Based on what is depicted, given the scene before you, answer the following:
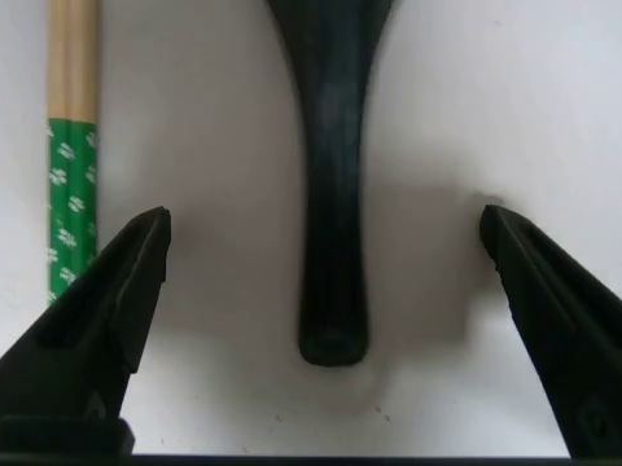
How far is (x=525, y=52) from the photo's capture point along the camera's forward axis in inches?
4.98

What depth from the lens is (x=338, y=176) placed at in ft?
0.408

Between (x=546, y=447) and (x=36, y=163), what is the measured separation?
7.36 inches

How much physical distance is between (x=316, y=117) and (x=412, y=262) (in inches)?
2.12

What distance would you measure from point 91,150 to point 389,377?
0.118 m

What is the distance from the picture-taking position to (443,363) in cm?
13.7

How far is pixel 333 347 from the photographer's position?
12.9 centimetres

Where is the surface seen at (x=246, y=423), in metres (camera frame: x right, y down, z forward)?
(-0.021, 0.063, 0.139)

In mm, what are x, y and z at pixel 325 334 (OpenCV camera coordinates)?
(4, 31, 128)

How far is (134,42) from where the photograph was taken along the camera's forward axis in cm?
12.7

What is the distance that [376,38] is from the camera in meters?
0.122

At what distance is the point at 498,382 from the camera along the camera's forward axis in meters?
0.137

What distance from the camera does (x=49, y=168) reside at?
0.125 m

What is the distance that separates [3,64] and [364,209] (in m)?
0.119

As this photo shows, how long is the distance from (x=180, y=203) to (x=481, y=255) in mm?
95

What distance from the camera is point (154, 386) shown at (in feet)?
0.445

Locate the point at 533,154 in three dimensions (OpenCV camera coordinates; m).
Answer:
(0.067, -0.024, 0.130)

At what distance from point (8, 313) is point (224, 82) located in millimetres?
102
